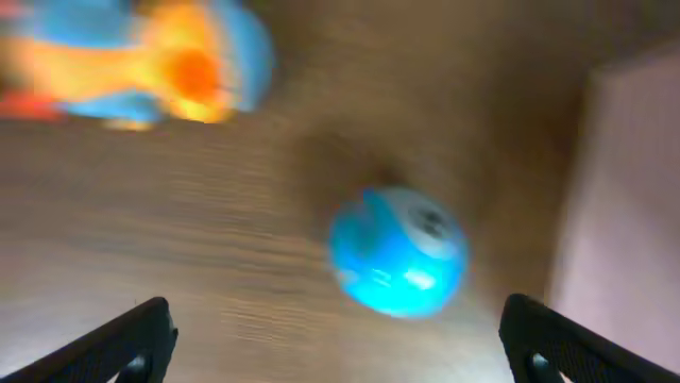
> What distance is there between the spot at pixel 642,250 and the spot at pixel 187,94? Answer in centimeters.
21.2 centimetres.
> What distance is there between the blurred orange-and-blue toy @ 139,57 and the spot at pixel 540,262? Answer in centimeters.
23.6 centimetres.
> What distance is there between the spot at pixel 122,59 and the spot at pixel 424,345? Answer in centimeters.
21.0 centimetres.
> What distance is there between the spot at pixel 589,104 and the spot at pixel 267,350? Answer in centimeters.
24.2 centimetres.
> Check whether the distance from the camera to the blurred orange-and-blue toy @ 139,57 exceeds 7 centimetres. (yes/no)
Yes.
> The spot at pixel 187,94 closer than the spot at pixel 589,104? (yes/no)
Yes.
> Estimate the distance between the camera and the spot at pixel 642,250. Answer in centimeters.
15.1 centimetres.
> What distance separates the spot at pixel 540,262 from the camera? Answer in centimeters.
20.9 centimetres.
